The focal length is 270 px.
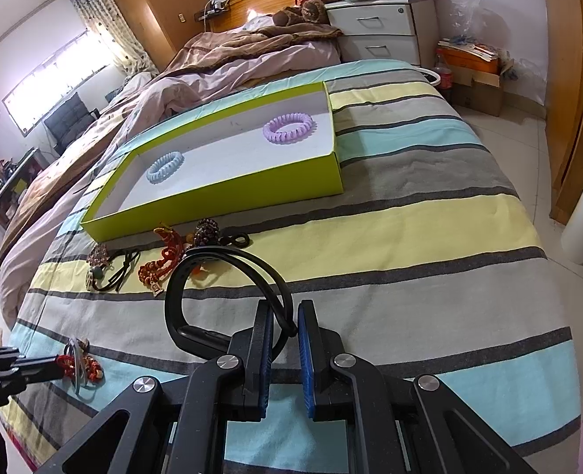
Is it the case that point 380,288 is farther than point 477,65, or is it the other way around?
point 477,65

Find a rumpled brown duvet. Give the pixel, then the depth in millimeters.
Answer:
(214, 64), 876 millimeters

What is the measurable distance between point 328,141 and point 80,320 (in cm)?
28.8

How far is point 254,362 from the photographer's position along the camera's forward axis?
3.07 inches

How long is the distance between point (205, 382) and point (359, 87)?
1.130 feet

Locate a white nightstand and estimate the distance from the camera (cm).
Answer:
(382, 31), 84.2 cm

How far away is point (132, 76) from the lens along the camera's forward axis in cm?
207.5

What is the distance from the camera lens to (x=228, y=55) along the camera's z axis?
888 millimetres

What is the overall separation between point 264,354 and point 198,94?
0.963 metres

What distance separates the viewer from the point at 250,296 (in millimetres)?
157

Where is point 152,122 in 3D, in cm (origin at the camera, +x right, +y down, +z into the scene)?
(-41.7, -35.0, 69.2)

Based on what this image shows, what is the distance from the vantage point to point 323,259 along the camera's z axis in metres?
0.159

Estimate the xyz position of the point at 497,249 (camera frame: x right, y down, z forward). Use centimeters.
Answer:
(11.9, 0.7, 12.3)

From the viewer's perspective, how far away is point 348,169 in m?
0.198

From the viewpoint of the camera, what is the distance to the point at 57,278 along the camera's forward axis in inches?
9.87

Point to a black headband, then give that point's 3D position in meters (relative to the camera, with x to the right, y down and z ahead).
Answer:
(214,285), at (-0.050, 0.031, 0.170)

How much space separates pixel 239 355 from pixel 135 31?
123.74 inches

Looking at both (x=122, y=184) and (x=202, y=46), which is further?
(x=202, y=46)

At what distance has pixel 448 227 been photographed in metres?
0.143
